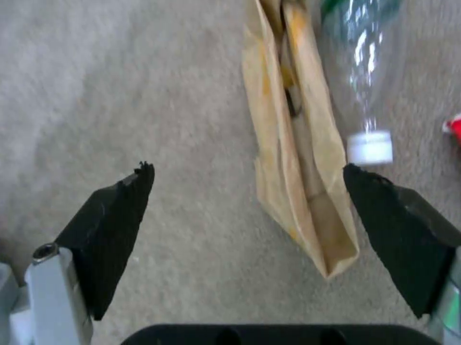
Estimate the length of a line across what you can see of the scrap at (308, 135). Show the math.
True size ≈ 7.1 cm
Opposite edges: (257, 143), (338, 132)
Apparent size = √((338 - 257)² + (143 - 132)²) = 82 px
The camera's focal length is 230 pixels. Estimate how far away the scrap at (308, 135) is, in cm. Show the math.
Depth = focal length · true size / apparent size = 230 · 7.1 / 82 = 19.9 cm
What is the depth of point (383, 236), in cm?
9.5
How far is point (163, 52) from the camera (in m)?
0.28
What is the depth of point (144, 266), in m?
0.25
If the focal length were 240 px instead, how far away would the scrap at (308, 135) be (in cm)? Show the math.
Depth = focal length · true size / apparent size = 240 · 7.1 / 82 = 20.8 cm
